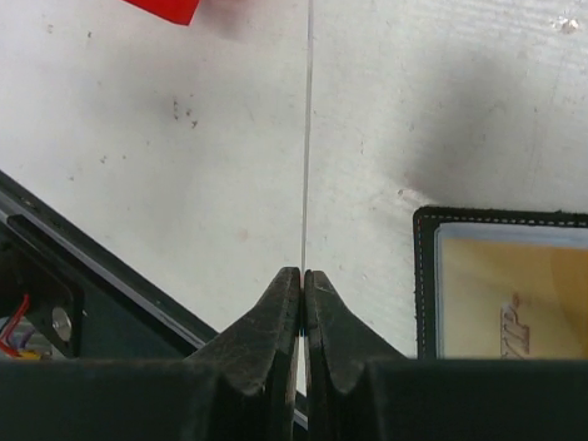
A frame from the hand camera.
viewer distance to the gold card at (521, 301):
16.6 centimeters
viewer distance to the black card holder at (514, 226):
16.6 centimeters
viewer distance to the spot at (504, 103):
16.6 centimeters
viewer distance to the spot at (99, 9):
30.9 centimeters
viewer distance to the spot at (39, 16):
35.8 centimeters
